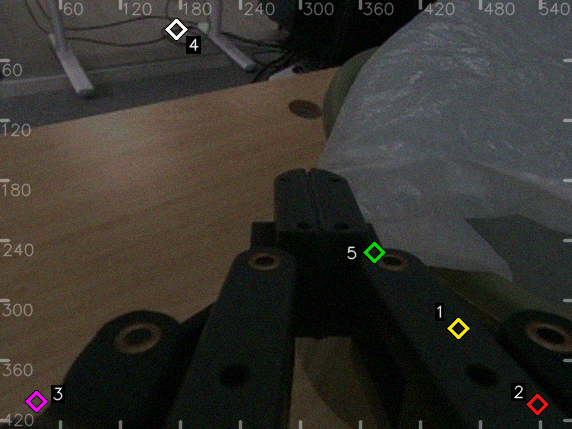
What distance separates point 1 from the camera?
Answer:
59 mm
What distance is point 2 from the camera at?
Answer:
46 mm
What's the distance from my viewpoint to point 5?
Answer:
81 mm
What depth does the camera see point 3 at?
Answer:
243 mm
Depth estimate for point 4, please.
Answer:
2063 mm
